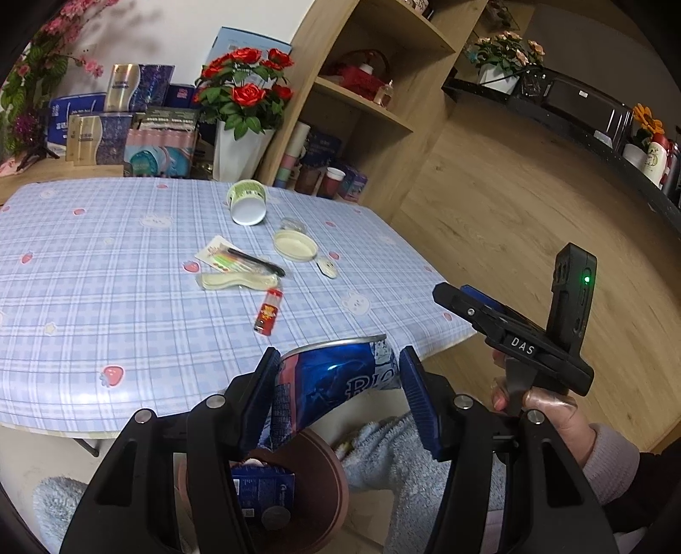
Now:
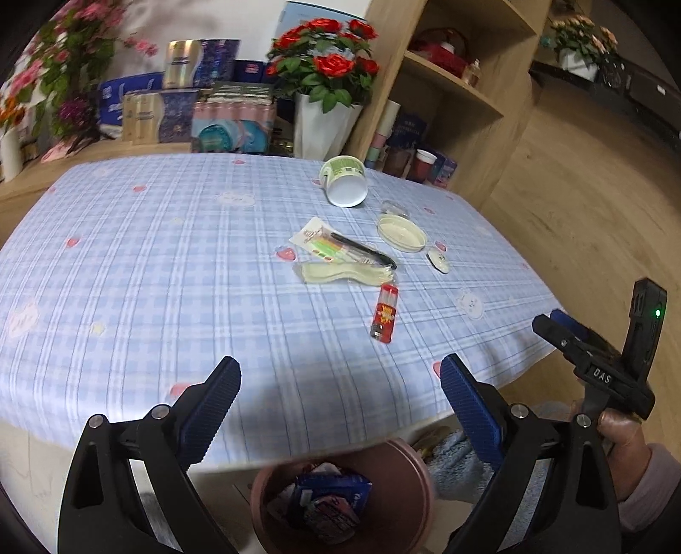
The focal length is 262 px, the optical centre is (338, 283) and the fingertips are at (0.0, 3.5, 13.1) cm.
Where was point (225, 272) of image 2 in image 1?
[144, 283]
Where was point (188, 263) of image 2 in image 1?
[117, 276]
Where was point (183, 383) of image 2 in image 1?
[113, 366]
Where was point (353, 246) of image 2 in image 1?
[247, 258]
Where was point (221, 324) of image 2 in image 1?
[140, 322]
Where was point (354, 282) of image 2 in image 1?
[245, 288]
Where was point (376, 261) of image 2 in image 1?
[267, 270]
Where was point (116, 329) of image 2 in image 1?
[64, 328]
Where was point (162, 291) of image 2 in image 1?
[97, 298]
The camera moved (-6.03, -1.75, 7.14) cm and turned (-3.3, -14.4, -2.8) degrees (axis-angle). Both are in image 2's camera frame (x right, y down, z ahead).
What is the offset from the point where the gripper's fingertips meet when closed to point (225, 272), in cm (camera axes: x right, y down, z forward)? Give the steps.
Match in image 1: (144, 283)
Lens distortion: too large to triangulate
Depth ~ 27.3 cm
Right of the camera ~ -12.6 cm
Down from the camera ~ -1.2 cm
From the fingertips = (right, down, depth) - fingertips = (-12.6, -1.2, 27.3) - (0.0, 3.5, 13.1) = (-12.6, -4.7, 14.2) cm
Would closing now pinch that exact spot? no
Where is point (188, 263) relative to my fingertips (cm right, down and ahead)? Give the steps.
Match in image 1: (117, 276)
Lens distortion: too large to triangulate
Depth ~ 26.5 cm
Right of the camera ~ -17.2 cm
Down from the camera ~ -2.3 cm
From the fingertips = (right, down, depth) - fingertips = (-17.2, -2.3, 26.5) - (0.0, 3.5, 13.1) = (-17.2, -5.8, 13.4) cm
Would closing now pinch that exact spot? no
